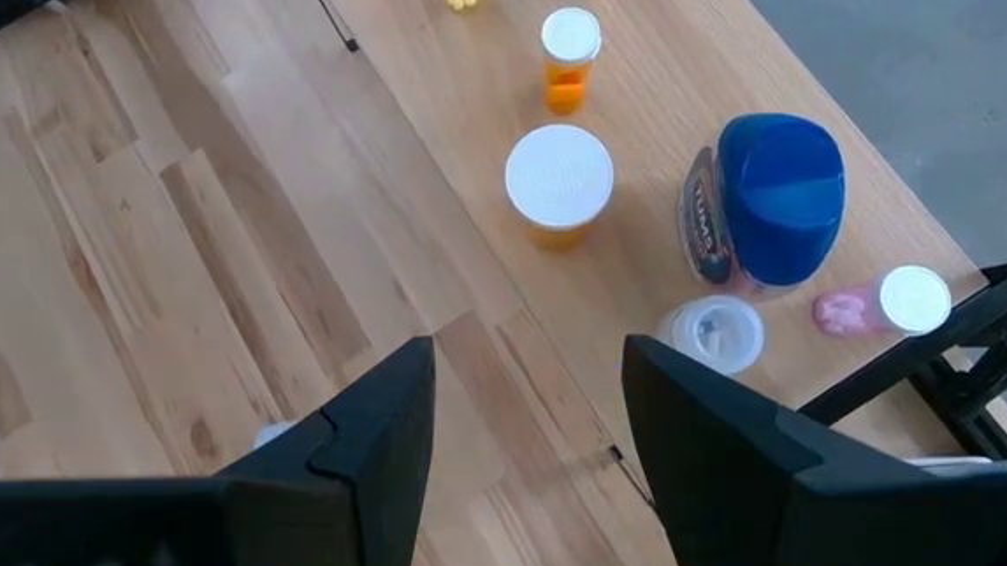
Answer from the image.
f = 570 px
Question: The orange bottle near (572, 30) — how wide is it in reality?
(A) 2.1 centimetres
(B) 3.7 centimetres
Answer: A

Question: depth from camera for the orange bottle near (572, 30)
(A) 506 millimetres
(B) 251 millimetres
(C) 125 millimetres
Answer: B

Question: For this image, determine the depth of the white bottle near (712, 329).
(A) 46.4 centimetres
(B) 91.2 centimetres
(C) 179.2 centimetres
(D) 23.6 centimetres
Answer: D

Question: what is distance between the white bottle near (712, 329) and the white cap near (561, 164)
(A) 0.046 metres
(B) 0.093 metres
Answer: B

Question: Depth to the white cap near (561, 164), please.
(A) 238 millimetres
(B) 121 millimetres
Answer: A

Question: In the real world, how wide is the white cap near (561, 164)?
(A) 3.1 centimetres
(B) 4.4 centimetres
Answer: B

